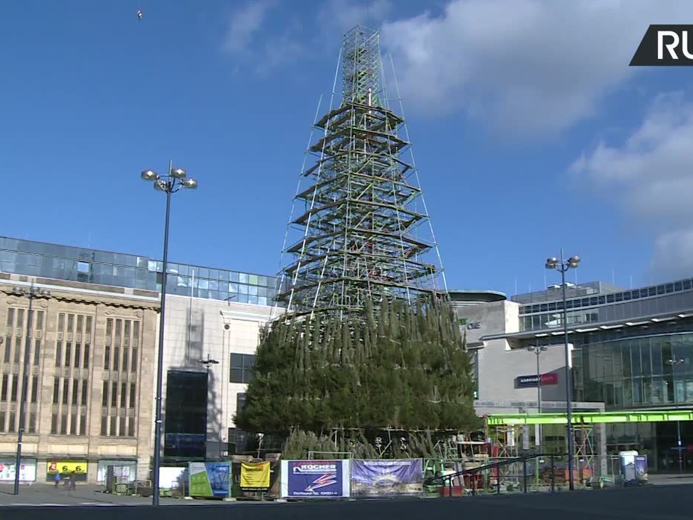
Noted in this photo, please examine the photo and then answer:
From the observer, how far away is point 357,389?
54151mm

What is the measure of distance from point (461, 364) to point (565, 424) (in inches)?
803

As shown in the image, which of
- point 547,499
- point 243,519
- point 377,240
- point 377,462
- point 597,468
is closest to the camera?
point 243,519

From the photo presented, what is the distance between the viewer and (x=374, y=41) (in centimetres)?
7526

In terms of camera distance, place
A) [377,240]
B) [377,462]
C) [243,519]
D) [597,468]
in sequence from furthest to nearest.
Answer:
1. [377,240]
2. [597,468]
3. [377,462]
4. [243,519]

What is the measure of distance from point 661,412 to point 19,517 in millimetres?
69295

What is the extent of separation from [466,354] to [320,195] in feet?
60.4

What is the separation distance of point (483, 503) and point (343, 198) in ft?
157

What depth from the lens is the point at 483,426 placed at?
61277 millimetres

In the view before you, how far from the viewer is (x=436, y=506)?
1961cm

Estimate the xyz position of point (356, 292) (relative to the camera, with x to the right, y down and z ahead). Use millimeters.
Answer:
(795, 2484, 63300)

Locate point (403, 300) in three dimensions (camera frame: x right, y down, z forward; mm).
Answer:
(4170, 2960, 61437)

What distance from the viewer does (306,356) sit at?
185 feet

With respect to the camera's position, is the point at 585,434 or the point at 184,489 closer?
the point at 184,489

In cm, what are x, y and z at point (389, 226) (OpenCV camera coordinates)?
(356, -276, 6881)

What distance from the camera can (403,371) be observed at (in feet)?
182

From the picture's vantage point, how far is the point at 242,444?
237ft

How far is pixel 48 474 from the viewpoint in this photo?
7743 cm

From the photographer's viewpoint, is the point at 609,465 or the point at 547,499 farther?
the point at 609,465

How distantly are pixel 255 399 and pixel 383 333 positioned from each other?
10.6m

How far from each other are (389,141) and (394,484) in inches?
1510

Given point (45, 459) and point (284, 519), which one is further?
point (45, 459)

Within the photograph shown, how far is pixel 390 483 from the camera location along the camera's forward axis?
38.2 m
